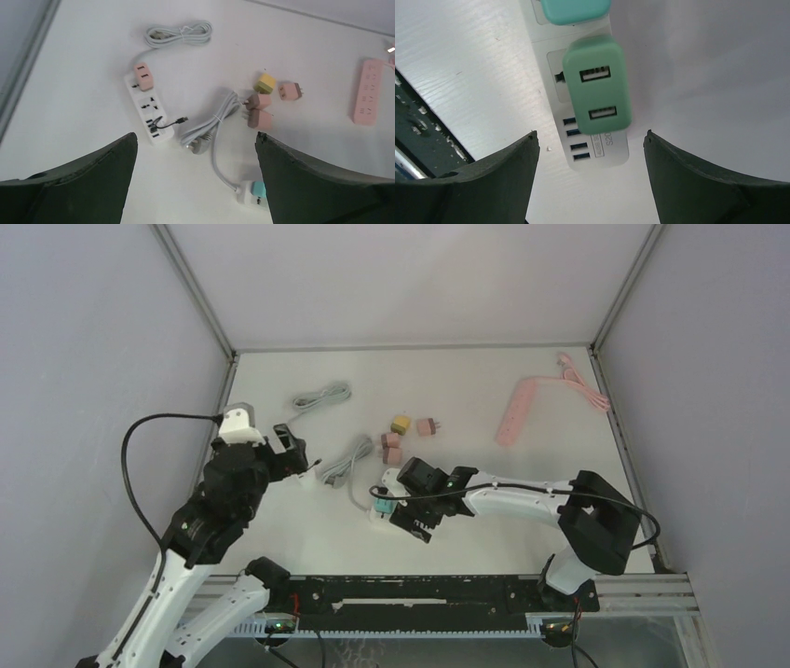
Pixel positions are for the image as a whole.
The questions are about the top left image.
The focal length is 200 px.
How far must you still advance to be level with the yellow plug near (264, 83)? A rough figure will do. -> Along the tool axis, the yellow plug near (264, 83) sits beyond the tool tip by 28 cm.
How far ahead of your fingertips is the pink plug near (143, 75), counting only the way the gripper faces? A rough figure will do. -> In the gripper's forward direction, the gap from the tips to the pink plug near (143, 75) measures 21 cm.
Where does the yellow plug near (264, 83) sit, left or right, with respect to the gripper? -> From the hand's current position, the yellow plug near (264, 83) is to the right.
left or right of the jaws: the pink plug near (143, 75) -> Relative to the end effector, the pink plug near (143, 75) falls on the left.
